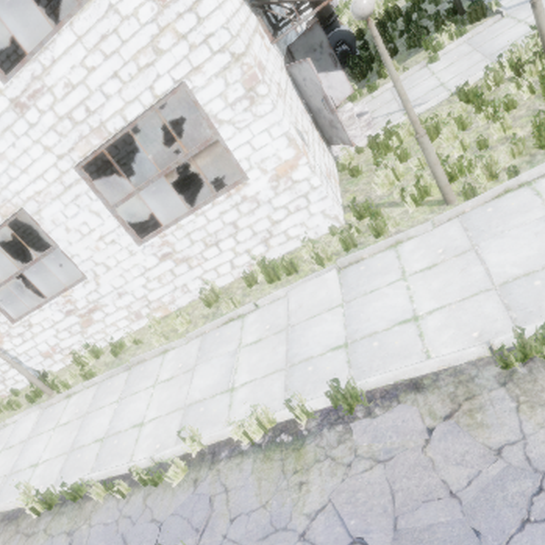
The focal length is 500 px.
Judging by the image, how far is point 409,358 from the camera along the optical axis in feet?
21.7

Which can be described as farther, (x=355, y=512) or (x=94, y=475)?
(x=94, y=475)

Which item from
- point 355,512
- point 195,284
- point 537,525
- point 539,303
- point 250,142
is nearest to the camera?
point 537,525

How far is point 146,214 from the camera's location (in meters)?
19.3

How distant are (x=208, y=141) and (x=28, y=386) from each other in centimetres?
891

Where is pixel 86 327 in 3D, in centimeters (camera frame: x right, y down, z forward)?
(-478, 142, 1213)

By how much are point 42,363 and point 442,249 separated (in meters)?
10.5

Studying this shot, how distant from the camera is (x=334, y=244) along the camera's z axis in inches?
394

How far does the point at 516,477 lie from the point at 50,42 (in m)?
9.38

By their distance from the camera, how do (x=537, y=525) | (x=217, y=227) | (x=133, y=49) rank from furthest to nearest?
1. (x=217, y=227)
2. (x=133, y=49)
3. (x=537, y=525)

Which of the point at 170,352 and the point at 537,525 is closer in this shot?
the point at 537,525

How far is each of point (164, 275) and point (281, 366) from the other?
4.50 m

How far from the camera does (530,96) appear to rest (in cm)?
1042

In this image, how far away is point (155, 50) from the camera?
885 cm

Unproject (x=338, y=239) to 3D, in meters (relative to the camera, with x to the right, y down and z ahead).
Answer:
(1.13, -0.54, 9.75)

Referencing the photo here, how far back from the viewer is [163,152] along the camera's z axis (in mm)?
19403

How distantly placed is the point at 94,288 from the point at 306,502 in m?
7.86

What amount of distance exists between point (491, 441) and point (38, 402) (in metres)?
10.9

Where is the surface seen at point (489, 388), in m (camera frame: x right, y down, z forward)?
(2.27, 1.28, 5.67)

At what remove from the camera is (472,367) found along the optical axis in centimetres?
600

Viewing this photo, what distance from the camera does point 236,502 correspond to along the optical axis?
608 centimetres

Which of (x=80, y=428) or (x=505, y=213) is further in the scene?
(x=80, y=428)

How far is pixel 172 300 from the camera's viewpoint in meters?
11.6
